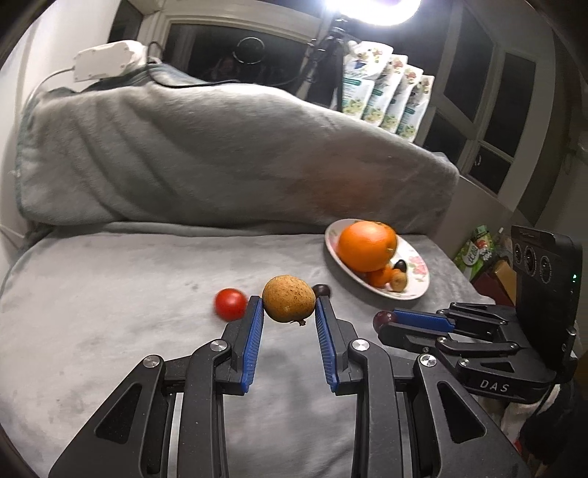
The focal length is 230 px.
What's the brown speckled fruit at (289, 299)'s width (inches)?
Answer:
The brown speckled fruit at (289, 299) measures 1.1 in across.
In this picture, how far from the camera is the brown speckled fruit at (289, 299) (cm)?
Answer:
From where the picture was taken, the brown speckled fruit at (289, 299) is about 11.2 cm away.
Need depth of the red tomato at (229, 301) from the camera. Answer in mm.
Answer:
Measured from the camera, the red tomato at (229, 301) is 202 mm away.
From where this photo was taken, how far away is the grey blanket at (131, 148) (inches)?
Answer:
Measured from the camera, the grey blanket at (131, 148) is 7.7 in away.
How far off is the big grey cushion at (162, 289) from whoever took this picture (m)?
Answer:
Measured from the camera, the big grey cushion at (162, 289) is 0.213 m away.
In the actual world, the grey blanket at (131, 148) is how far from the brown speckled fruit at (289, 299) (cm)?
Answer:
Measured point to point, the grey blanket at (131, 148) and the brown speckled fruit at (289, 299) are 24.3 cm apart.
